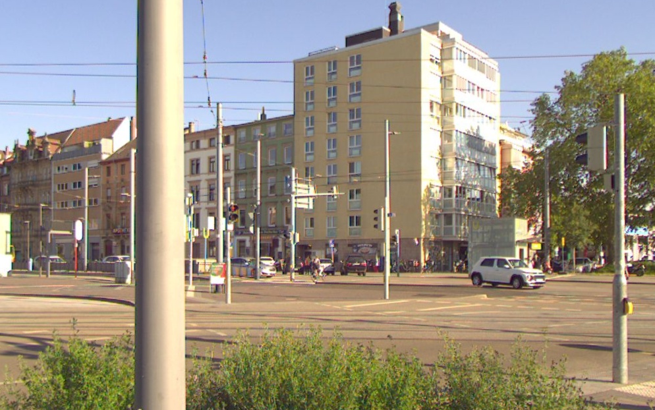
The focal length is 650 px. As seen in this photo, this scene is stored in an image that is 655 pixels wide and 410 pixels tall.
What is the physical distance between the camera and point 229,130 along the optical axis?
7942 cm

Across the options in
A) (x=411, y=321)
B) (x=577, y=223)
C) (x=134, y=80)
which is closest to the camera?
(x=134, y=80)

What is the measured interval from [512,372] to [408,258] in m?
55.2

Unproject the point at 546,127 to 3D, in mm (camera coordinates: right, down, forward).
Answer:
(21267, -7233, 67424)

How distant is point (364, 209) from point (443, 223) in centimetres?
815

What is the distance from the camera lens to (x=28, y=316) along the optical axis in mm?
14415

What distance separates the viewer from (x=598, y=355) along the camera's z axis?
1046 centimetres

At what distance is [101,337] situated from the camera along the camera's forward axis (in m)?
5.28

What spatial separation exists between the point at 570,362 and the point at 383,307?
8.56 m

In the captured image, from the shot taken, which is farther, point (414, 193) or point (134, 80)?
point (414, 193)

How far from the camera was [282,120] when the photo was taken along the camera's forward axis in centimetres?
7533

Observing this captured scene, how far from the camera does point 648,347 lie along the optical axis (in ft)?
36.9

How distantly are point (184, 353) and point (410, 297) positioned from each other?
43.2 ft

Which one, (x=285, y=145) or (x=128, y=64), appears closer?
(x=128, y=64)

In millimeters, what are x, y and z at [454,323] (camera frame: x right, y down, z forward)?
(2680, 2452, 14177)

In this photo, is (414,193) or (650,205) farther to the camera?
(650,205)

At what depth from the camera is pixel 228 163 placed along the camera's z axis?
260 ft

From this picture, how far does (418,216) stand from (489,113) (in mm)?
19171

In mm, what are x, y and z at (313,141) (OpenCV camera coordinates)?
(-1681, -6646, 71972)

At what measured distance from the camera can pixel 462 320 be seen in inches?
589

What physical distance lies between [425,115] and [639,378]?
195 feet

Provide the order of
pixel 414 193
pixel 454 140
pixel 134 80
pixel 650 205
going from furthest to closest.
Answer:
pixel 650 205, pixel 454 140, pixel 414 193, pixel 134 80

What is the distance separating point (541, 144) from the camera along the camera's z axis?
60.6 meters
